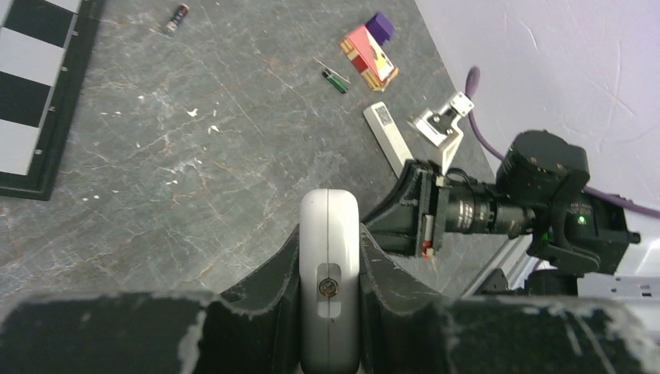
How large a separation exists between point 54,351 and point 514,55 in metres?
0.816

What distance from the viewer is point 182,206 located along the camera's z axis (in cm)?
30.0

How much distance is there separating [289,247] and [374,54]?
1.625 feet

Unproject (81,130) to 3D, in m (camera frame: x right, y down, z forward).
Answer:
(-0.205, -0.046, 0.268)

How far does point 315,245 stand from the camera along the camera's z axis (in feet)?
0.306

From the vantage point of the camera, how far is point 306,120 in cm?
42.8

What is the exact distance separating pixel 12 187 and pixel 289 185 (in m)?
0.229

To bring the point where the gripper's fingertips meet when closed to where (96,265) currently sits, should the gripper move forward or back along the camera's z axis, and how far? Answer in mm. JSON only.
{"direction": "forward", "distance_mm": 100}

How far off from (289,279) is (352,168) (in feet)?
1.217

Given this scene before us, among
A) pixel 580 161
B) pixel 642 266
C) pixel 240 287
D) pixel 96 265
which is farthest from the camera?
pixel 642 266

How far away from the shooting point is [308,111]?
436 mm

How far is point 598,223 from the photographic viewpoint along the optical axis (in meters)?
0.334

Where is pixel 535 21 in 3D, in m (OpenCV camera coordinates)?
(0.389, -0.323, 0.646)

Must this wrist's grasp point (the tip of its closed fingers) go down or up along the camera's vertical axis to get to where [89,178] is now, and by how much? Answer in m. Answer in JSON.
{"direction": "up", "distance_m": 0.026}

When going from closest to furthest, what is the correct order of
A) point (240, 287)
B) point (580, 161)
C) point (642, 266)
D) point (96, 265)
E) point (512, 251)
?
1. point (240, 287)
2. point (96, 265)
3. point (580, 161)
4. point (642, 266)
5. point (512, 251)

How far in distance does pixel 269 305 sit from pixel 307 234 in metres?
0.031

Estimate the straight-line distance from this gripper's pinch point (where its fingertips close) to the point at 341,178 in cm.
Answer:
29.0

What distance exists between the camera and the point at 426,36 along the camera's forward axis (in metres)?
0.736

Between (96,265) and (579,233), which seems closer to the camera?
(96,265)

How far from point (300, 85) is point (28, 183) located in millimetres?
302

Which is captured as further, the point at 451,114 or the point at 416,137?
the point at 416,137

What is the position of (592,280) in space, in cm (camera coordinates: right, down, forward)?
(32.7, 11.8, 42.3)

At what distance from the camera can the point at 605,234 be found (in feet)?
1.064

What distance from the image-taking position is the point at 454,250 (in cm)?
55.2

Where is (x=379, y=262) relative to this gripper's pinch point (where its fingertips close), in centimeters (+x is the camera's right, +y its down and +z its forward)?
(1.5, 0.3, -5.2)

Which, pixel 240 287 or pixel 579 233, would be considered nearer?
pixel 240 287

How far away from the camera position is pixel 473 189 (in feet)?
1.184
